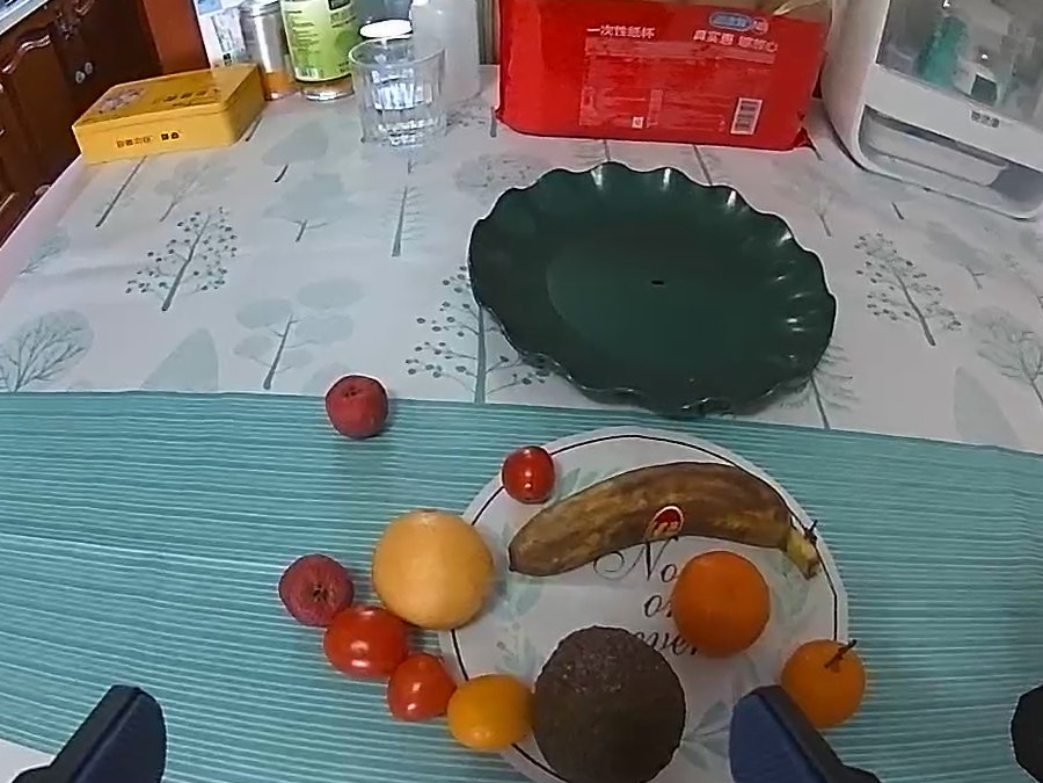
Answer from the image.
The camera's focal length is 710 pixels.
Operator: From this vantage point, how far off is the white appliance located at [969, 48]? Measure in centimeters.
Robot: 40.4 cm
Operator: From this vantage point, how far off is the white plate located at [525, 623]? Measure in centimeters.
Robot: 32.4 cm
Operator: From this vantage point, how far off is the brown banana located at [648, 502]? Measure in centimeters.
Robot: 32.0 cm
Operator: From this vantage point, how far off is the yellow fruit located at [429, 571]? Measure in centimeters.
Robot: 29.3 cm
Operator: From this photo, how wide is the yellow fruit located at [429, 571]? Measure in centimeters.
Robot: 5.2 cm
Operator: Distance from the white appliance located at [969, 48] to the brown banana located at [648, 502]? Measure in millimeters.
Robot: 553 mm
